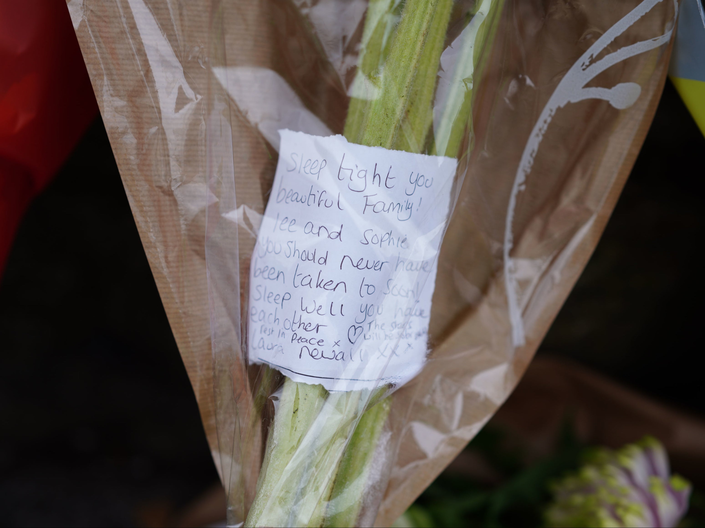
Q: depth of the handwritten note seen at (347,263)
Tell me briefly.
A: Approximately 0.245 metres.
Q: Quick check: how far is the surface at (685,65) from the handwritten note seen at (347,263)? Tell me briefly.
A: About 0.181 metres apart.
Q: How far is the surface at (469,259) from me, looking through this camera? Tell me briefly.
A: Maybe 0.303 metres.
Q: What's the camera depth reading for the surface at (685,65)? Answer in a sentence.
A: I'd estimate 0.277 metres.
Q: What distance is the surface at (167,146) from the camera at? Tell me briefly.
A: Somewhere near 0.263 metres.
Q: Estimate the distance from the camera to the surface at (453,334). Tell me briefly.
A: Maybe 0.302 metres.
Q: What's the straight distance from the surface at (469,259) over to the surface at (167,146)? Tell me briefly.
A: About 0.152 metres, straight-line.
